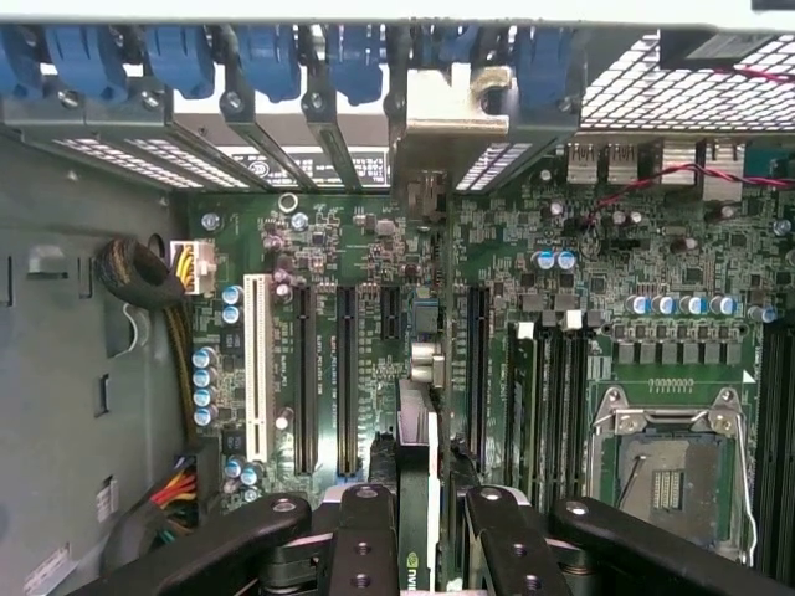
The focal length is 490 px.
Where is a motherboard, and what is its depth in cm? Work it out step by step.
Pixel: (580, 335)
Endpoints: (194, 319), (759, 374)
Span in pixels = √((759 − 194)² + (374 − 319)²) = 568 px
Real span ≈ 27.4 cm
Distance = focal length × real span ÷ span in pixels = 490 × 27.4 ÷ 568 = 23.6 cm
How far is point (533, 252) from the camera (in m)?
0.231
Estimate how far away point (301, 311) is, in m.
0.227
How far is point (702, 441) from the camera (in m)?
0.235
